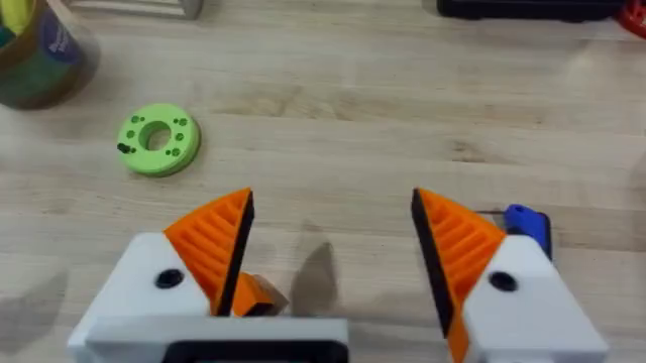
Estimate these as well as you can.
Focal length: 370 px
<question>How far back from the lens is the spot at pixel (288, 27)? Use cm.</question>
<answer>49.6 centimeters.</answer>
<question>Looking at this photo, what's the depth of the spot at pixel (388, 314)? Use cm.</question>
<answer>37.3 centimeters.</answer>
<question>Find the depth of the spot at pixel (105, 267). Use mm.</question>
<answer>395 millimeters.</answer>
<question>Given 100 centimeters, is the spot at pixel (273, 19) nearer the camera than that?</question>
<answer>Yes.</answer>
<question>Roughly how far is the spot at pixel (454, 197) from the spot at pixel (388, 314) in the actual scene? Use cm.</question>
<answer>14.7 centimeters.</answer>
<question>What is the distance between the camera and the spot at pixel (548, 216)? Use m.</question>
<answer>0.403 meters.</answer>
